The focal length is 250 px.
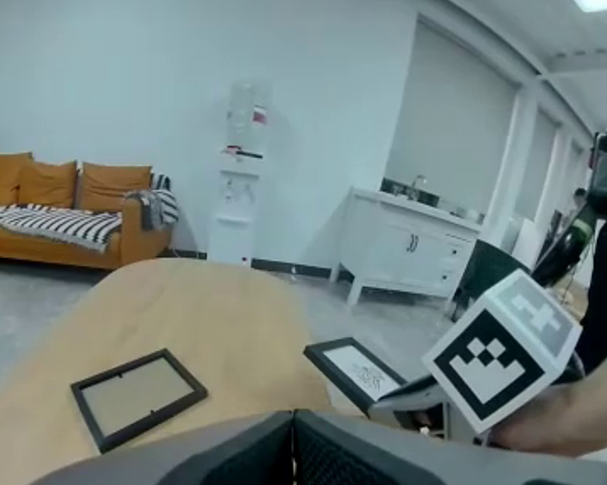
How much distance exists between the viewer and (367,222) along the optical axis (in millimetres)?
1755

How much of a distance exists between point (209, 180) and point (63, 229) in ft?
3.238

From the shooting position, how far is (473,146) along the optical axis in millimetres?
2362

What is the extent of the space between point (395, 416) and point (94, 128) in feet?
7.333

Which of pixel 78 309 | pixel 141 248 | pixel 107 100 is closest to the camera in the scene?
pixel 78 309

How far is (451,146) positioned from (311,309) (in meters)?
2.086

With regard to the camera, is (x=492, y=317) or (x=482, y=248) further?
(x=482, y=248)

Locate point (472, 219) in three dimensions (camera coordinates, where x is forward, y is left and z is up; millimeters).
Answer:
(2602, -1861, 308)

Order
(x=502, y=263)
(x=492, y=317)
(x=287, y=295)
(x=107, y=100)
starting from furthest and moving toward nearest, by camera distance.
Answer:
(x=502, y=263), (x=107, y=100), (x=287, y=295), (x=492, y=317)

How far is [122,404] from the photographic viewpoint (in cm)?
23.0

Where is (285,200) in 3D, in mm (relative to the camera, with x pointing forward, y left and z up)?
(1925, 131, 313)

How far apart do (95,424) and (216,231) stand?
1.435 meters

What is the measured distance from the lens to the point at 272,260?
2.023 meters

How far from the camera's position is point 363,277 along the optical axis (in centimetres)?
172.0

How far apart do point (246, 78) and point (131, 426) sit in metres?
1.814

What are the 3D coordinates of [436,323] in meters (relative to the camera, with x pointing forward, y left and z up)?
(1.775, -1.032, -0.587)

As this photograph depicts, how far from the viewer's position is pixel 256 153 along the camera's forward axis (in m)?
1.556

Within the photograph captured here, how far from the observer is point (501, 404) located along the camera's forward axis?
0.346 feet

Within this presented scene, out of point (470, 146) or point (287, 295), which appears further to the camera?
point (470, 146)

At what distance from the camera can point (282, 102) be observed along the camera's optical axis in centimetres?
174.3

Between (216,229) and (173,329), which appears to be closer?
(173,329)

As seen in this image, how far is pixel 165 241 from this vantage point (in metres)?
1.645

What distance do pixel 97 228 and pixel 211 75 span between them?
1.231 metres
